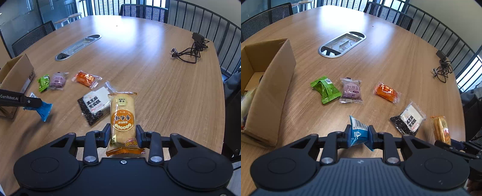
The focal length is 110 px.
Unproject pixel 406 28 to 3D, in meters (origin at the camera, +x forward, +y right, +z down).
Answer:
(0.803, 0.416, -0.658)

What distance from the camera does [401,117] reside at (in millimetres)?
233

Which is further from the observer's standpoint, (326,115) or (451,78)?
(451,78)

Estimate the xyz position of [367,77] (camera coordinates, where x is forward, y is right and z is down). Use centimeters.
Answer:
(30.4, 2.0, -6.5)

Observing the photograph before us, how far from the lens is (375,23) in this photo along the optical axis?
23.51 inches

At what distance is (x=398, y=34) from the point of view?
0.572 metres

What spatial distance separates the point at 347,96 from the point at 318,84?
0.228ft

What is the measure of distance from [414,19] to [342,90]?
5.340ft

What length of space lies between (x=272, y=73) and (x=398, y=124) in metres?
0.263

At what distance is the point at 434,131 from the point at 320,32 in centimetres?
53.4

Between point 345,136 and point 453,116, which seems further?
point 453,116

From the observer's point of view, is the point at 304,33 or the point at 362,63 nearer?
the point at 362,63

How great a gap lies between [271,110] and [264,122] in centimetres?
2.6

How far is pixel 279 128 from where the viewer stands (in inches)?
7.02

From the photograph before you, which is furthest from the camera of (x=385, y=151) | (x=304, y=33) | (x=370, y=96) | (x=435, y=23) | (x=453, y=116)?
(x=435, y=23)

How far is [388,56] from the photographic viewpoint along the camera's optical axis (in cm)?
39.1

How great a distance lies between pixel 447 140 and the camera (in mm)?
176

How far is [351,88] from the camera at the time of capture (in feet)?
0.781

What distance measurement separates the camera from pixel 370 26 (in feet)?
1.771

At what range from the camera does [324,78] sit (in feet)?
0.824

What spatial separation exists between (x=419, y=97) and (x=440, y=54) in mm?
532

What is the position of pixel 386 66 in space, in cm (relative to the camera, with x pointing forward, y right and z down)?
(35.1, 8.5, -11.3)

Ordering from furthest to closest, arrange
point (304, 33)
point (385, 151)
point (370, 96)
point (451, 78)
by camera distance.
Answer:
1. point (451, 78)
2. point (304, 33)
3. point (370, 96)
4. point (385, 151)
